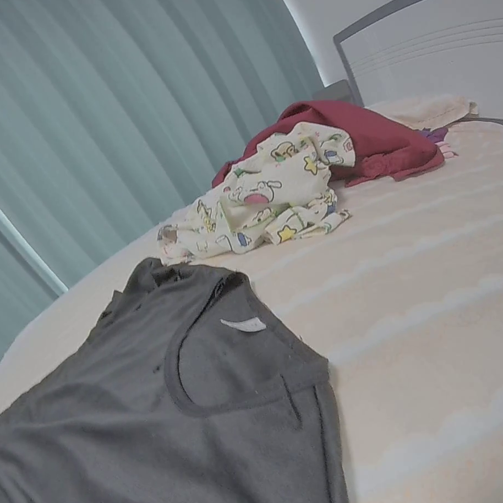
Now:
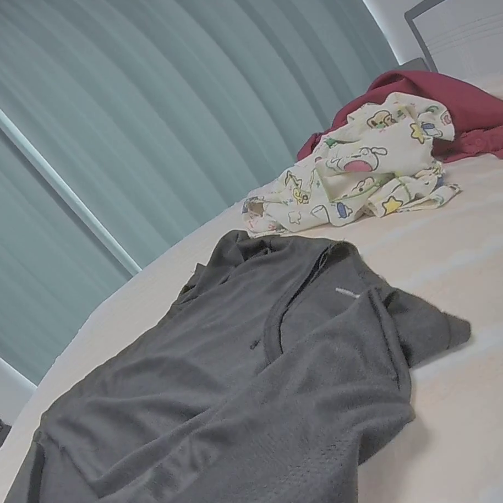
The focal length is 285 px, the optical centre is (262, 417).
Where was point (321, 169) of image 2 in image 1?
[224, 202]
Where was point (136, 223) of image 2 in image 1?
[63, 242]
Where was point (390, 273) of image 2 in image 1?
[272, 299]
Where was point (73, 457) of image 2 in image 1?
[2, 484]
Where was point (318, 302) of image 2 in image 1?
[212, 328]
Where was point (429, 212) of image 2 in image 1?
[317, 239]
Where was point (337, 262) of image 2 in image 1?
[231, 290]
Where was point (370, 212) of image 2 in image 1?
[268, 240]
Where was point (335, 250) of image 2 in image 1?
[230, 280]
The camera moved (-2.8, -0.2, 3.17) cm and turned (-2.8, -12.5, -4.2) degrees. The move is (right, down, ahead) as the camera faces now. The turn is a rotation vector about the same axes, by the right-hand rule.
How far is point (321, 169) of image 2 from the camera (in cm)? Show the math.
In image 1: (224, 202)
Lens distortion: too large to triangulate
Depth by eye ≈ 25.5 cm
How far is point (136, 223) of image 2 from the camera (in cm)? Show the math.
In image 1: (63, 242)
Lens distortion: too large to triangulate
Depth by eye ≈ 132.4 cm
